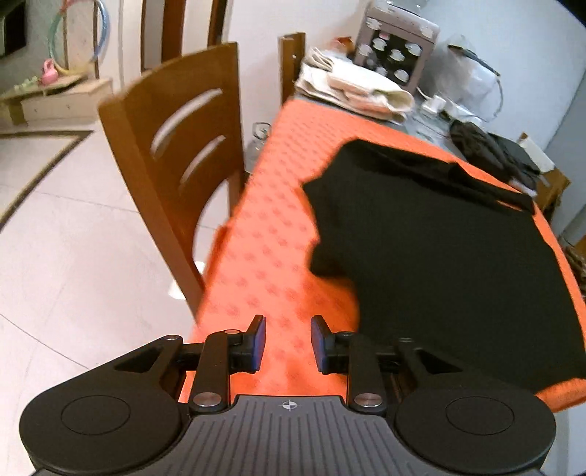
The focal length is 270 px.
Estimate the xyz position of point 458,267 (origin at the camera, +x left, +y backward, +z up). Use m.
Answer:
(-0.222, -0.312, -0.017)

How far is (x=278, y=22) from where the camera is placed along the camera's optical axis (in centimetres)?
89.9

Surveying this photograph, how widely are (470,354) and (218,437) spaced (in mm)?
280

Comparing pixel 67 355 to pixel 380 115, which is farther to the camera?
pixel 67 355

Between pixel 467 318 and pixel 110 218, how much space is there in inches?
59.25

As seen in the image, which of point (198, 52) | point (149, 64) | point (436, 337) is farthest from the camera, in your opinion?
point (149, 64)

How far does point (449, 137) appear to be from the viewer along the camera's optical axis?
0.691 meters

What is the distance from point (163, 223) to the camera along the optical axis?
342 millimetres

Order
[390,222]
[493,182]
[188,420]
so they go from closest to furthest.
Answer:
[188,420] → [390,222] → [493,182]

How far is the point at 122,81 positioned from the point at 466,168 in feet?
9.192

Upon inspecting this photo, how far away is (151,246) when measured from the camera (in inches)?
45.86

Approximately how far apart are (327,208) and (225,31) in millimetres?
1235

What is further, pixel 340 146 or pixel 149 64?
pixel 149 64

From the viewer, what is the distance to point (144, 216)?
324 mm

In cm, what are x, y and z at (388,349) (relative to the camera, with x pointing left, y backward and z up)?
(-3.7, -9.3, -3.5)

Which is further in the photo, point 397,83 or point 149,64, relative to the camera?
point 149,64

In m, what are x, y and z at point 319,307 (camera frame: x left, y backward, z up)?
(-0.027, -0.244, -0.047)

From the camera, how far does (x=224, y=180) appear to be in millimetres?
641

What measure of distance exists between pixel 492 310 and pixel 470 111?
2.985 ft

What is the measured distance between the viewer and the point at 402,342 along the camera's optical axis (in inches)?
3.71

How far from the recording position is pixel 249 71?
1110mm

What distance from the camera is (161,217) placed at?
13.06 inches

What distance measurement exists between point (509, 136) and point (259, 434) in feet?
5.735
